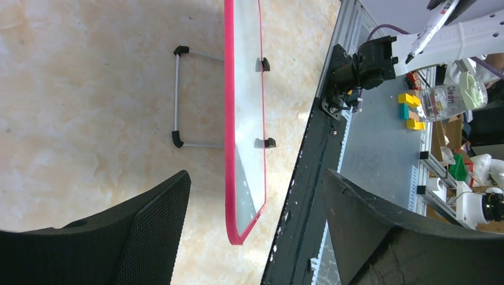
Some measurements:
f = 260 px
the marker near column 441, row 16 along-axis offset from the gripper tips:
113 mm
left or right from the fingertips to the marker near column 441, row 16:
right
